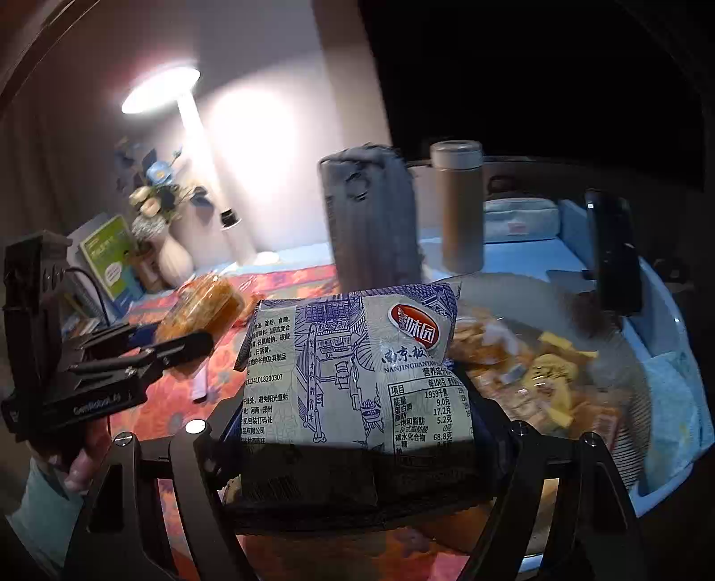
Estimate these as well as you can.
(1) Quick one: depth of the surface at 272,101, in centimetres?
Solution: Somewhere near 41.6 cm.
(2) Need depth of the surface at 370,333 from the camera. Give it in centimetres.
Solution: The surface at 370,333 sits about 9.6 cm away.
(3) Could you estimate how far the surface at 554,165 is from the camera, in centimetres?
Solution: I'd estimate 40.9 cm.
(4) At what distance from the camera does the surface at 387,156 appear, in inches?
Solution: Around 8.6 in.
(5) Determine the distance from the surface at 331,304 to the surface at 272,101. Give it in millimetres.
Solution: My estimate is 517 mm.
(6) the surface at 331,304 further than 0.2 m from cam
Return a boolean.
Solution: false
